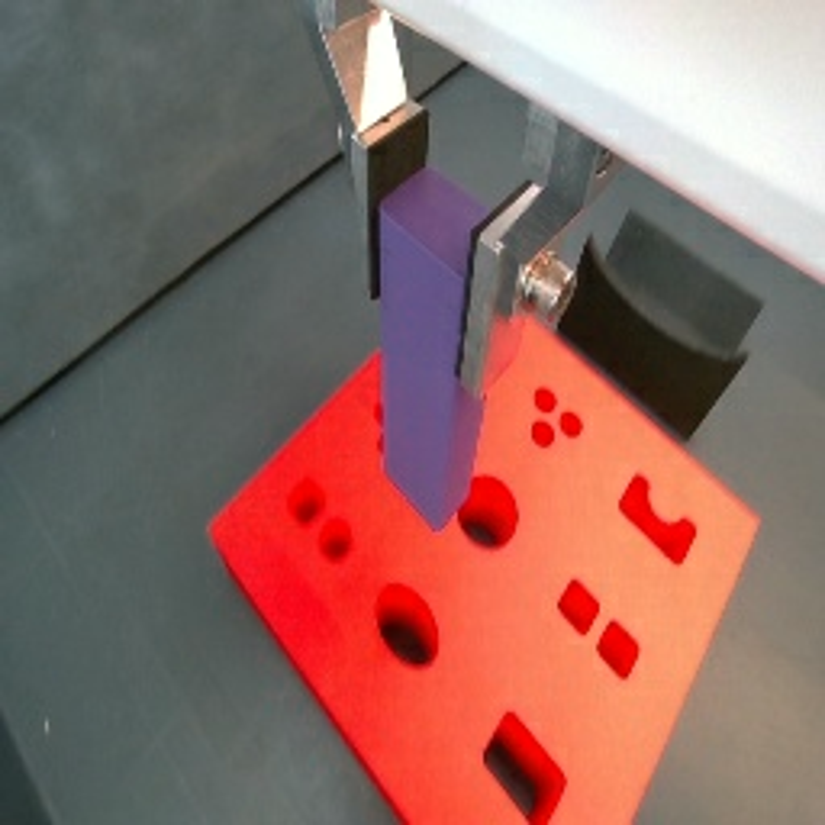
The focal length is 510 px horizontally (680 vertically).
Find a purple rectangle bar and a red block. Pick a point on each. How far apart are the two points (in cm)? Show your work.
Purple rectangle bar: at (430, 423), depth ≈ 17.4 cm
Red block: at (533, 659), depth ≈ 25.4 cm
Difference across the image ≈ 10.7 cm
Depth difference = 25.4 − 17.4 = 8.0 cm
Straight-line distance = √(difference across the image² + depth difference²) = √(10.7² + 8.0²) = 13.4 cm
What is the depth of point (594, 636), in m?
0.260
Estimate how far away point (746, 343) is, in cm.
41.5
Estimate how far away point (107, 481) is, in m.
0.338
